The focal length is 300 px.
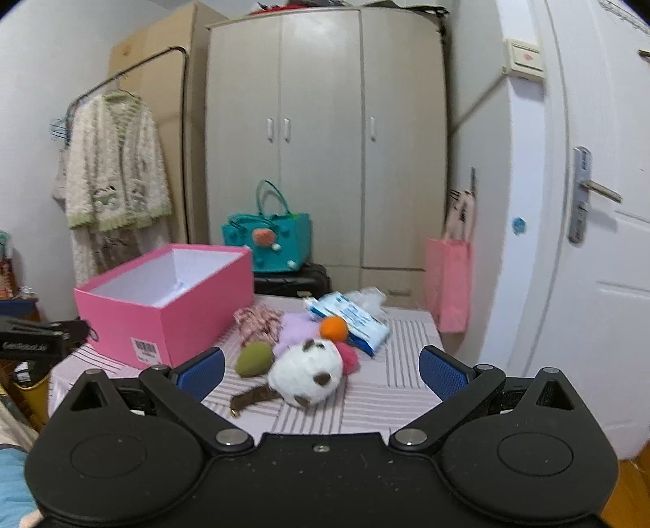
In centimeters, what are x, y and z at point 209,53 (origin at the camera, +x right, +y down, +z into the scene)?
(-50.1, -103.9, 101.5)

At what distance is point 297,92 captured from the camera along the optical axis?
105.8 centimetres

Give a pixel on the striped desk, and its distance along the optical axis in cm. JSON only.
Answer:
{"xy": [406, 365], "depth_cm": 40.6}

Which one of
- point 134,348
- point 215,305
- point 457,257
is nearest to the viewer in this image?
point 134,348

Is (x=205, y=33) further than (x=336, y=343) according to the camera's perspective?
Yes

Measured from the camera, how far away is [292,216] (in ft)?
3.900

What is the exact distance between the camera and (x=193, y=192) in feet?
4.559

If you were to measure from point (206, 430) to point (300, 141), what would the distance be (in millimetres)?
1231

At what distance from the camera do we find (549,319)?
56.8 centimetres

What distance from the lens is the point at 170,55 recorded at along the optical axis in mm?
1103

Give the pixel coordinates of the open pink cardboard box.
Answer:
[170,300]

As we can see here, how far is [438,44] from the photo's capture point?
0.902 metres

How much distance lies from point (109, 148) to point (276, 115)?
2.411ft

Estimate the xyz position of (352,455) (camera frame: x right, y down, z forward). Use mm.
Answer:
(6, 33, 50)

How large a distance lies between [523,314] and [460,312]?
225 millimetres

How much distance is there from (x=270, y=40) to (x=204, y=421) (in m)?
1.417

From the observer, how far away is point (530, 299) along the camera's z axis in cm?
57.5

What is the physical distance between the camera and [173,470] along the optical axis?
4.1 cm

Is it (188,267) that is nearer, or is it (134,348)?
(134,348)
